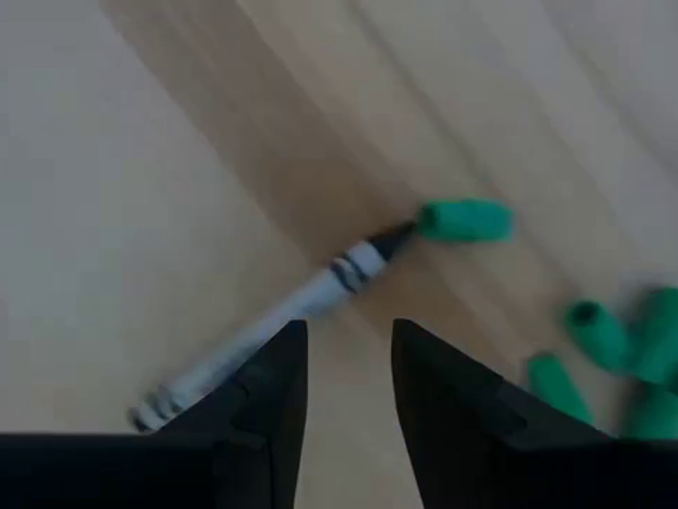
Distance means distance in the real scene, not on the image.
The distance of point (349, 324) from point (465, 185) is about five centimetres.
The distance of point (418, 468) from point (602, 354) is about seven centimetres.
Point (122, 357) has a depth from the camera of thirteen centimetres.
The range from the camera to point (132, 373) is thirteen centimetres.
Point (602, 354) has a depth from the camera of thirteen centimetres.
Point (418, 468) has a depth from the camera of nine centimetres.
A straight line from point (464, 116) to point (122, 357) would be eleven centimetres long.
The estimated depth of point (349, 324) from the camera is thirteen centimetres.
